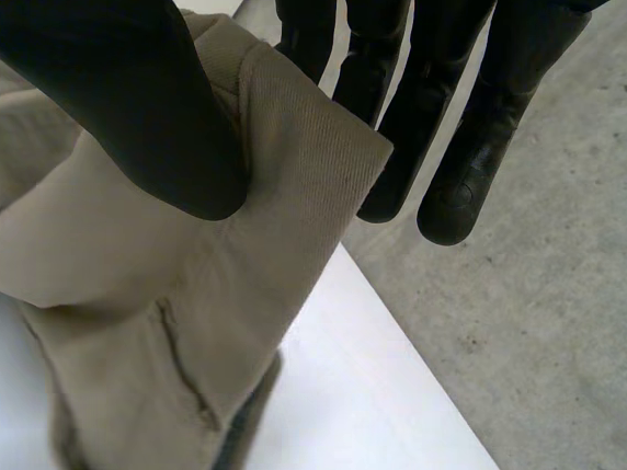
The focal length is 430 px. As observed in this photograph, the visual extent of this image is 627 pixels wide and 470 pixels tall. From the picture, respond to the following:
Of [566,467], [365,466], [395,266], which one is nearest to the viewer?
[365,466]

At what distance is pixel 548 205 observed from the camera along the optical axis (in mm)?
558

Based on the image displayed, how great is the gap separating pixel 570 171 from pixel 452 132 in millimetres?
167

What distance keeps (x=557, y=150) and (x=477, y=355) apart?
0.294 m

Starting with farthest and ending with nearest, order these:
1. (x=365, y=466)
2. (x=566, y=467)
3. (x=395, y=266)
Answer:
(x=395, y=266)
(x=566, y=467)
(x=365, y=466)

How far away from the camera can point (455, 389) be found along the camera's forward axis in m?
0.616

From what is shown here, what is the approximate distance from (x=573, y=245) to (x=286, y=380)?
1.296 feet

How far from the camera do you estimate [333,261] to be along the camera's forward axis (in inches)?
26.19

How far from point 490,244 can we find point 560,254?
87 mm

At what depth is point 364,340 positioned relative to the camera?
0.567 meters

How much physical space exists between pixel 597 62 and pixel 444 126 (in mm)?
200

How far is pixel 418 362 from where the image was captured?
62.5 cm

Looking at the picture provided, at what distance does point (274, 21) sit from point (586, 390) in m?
0.806

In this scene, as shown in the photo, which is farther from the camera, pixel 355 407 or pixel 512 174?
pixel 512 174

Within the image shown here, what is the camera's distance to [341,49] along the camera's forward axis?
0.752 metres

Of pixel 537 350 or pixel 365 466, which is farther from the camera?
pixel 537 350

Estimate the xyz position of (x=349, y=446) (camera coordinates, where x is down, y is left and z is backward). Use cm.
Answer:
(20.5, -3.5, -41.8)

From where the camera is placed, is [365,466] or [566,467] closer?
[365,466]

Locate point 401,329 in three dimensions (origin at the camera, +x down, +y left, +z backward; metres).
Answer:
(0.144, -0.135, -0.663)

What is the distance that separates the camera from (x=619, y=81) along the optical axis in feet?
1.702

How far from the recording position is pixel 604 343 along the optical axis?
1.699ft

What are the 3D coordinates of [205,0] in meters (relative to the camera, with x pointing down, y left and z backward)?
(-0.458, 0.211, -0.834)

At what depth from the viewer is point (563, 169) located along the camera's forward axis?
55.0cm
